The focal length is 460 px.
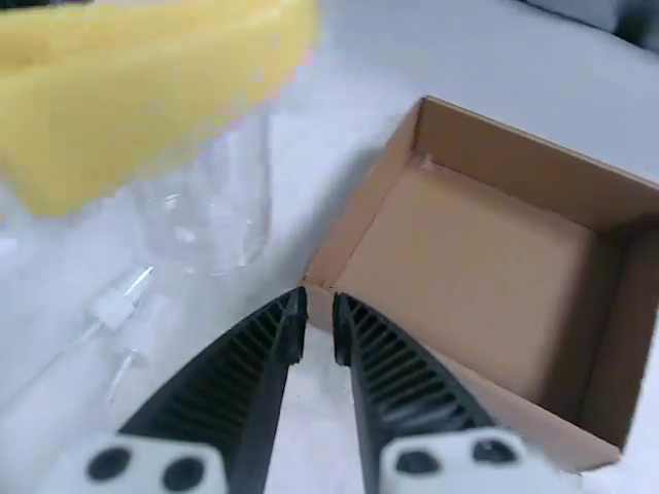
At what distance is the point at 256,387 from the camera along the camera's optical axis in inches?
3.77

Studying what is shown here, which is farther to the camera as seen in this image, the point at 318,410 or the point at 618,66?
the point at 618,66

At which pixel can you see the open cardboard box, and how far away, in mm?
[484,258], 302 mm

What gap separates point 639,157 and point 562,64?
10.7 cm

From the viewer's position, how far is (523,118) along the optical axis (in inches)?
14.48

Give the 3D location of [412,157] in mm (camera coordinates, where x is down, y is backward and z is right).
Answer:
(-66, -342, 54)

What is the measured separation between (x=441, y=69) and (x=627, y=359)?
27.0 cm

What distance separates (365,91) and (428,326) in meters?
0.21

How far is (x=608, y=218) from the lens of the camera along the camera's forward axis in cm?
29.4

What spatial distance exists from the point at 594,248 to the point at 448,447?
27.4 centimetres

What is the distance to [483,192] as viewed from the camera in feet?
1.07

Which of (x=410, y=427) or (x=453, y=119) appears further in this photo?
(x=453, y=119)

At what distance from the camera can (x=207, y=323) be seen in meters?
0.29

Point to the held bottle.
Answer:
[211,211]

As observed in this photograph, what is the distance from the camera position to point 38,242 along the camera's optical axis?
31.6 cm

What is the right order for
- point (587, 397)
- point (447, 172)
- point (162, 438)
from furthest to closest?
point (447, 172)
point (587, 397)
point (162, 438)

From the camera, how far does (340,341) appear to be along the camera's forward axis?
0.12 m

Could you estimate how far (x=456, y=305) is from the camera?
28.6cm

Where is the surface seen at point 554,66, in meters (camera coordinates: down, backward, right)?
(-0.153, -0.395, 0.182)
